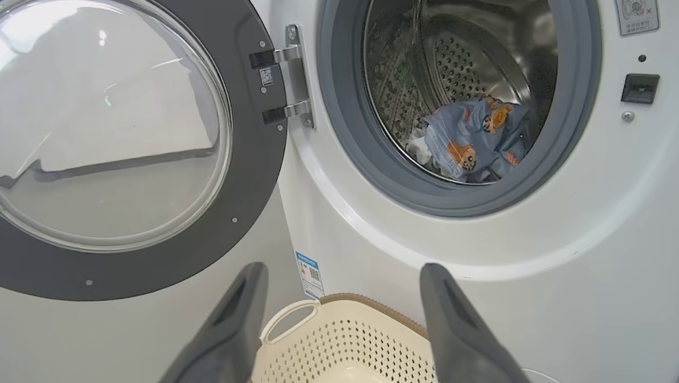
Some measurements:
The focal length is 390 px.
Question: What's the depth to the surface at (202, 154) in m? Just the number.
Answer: 0.466

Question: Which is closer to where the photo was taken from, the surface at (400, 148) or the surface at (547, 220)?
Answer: surface at (547, 220)

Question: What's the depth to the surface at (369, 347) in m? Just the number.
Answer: 0.594

